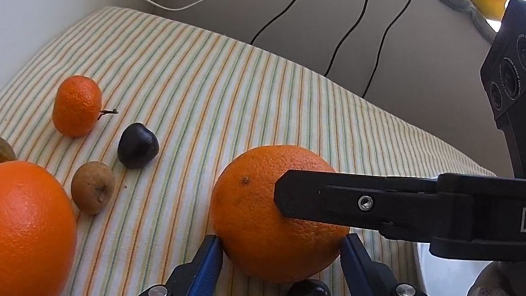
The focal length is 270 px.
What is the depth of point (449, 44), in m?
0.36
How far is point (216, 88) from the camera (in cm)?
20.4
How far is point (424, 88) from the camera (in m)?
0.44
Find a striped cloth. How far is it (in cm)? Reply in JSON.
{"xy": [215, 96], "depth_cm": 20.0}
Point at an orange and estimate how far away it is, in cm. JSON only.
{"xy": [273, 247], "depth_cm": 11.1}
